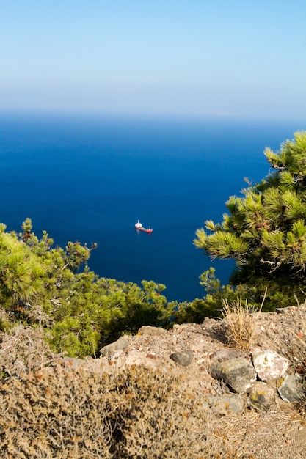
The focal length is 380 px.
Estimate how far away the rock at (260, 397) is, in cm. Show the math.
Opposite edges: (261, 381), (261, 410)
Actual span ≈ 24.2 cm
Span in the image = 410 - 381 = 29 px
Distance = focal length * actual span / span in the image = 380 * 24.2 / 29 = 317.1 cm
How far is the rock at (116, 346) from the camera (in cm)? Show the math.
Opposite edges: (100, 356), (130, 339)
Actual span ≈ 34.7 cm
Span in the image = sqrt((130 - 100)^2 + (356 - 339)^2) = 34 px
Distance = focal length * actual span / span in the image = 380 * 34.7 / 34 = 387.8 cm
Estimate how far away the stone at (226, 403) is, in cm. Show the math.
Opposite edges: (209, 406), (244, 401)
Actual span ≈ 28.6 cm
Span in the image = sqrt((244 - 209)^2 + (406 - 401)^2) = 35 px
Distance = focal length * actual span / span in the image = 380 * 28.6 / 35 = 310.5 cm
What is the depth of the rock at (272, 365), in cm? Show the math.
Opposite edges: (253, 364), (288, 364)
Actual span ≈ 32.5 cm
Span in the image = 288 - 253 = 35 px
Distance = focal length * actual span / span in the image = 380 * 32.5 / 35 = 352.9 cm
